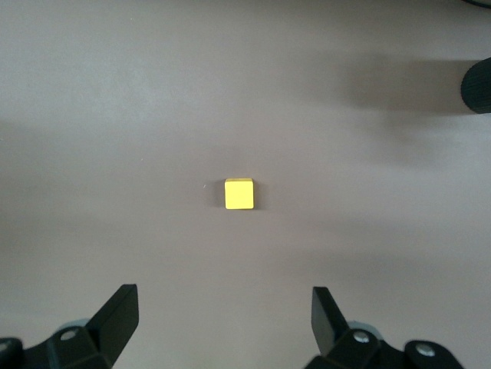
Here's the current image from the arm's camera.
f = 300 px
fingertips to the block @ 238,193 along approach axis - 36.8 cm.
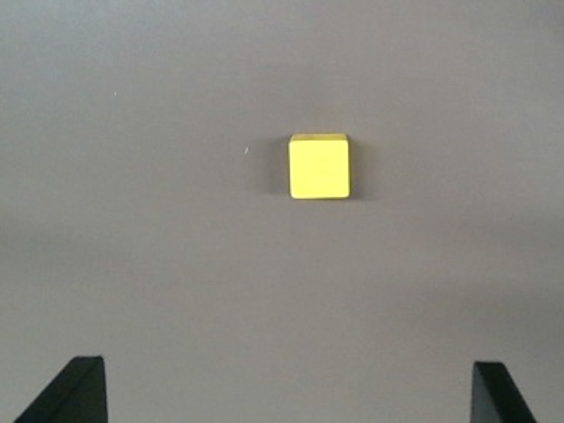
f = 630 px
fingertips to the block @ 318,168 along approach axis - 36.8 cm.
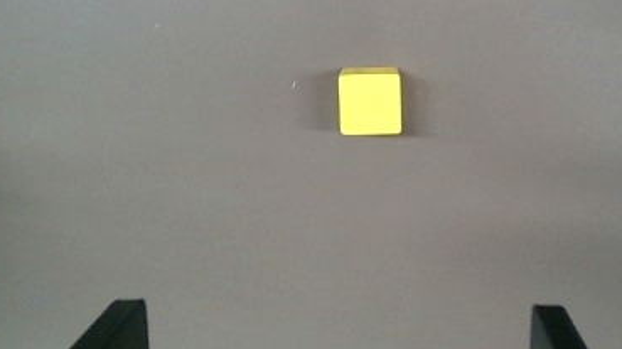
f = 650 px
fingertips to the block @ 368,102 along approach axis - 36.8 cm.
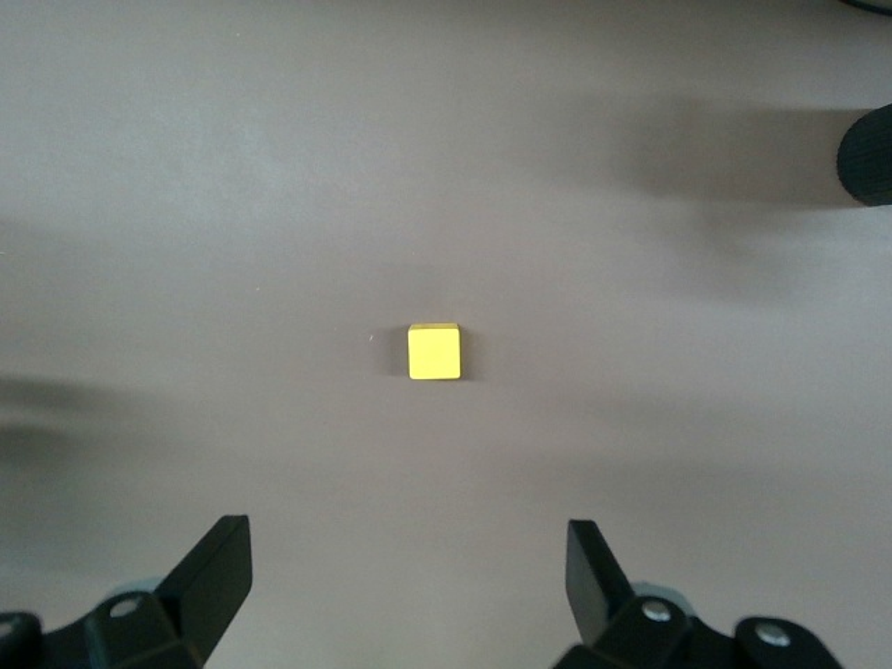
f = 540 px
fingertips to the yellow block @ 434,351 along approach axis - 36.8 cm.
